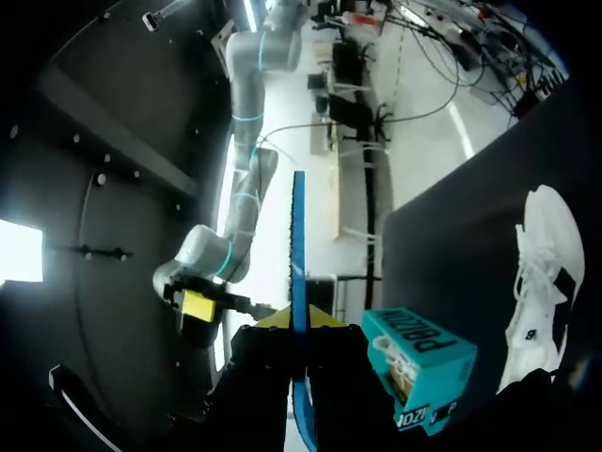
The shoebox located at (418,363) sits 0.24 metres from the camera.
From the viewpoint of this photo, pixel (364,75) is 3.07 metres away.
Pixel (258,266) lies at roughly 3.10 metres from the camera.
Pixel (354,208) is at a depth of 3.33 metres.
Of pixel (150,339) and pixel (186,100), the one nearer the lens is pixel (150,339).
